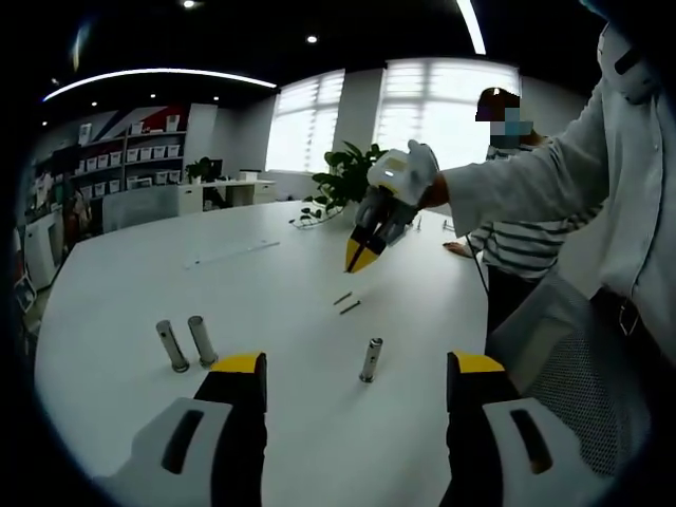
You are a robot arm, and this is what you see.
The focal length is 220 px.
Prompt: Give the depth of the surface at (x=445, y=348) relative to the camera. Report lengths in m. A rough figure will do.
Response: It's about 0.30 meters away.

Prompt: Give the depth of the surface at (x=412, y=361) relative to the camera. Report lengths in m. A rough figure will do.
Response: It's about 0.27 meters away.

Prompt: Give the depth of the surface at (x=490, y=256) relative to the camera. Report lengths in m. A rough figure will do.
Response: It's about 0.71 meters away.

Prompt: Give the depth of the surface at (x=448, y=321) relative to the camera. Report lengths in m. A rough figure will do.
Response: It's about 0.37 meters away.

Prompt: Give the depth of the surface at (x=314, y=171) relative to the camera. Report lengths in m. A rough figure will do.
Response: It's about 3.30 meters away.

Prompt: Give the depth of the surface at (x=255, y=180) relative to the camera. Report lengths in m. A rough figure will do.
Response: It's about 3.43 meters away.

